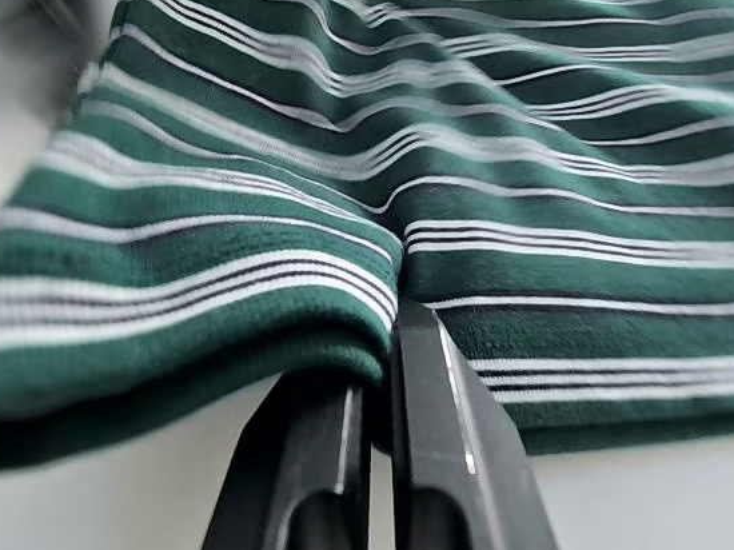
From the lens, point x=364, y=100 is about 6.0 inches away.
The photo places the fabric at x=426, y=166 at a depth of 4.8 inches.
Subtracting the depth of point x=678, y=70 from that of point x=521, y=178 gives -2.0 inches.
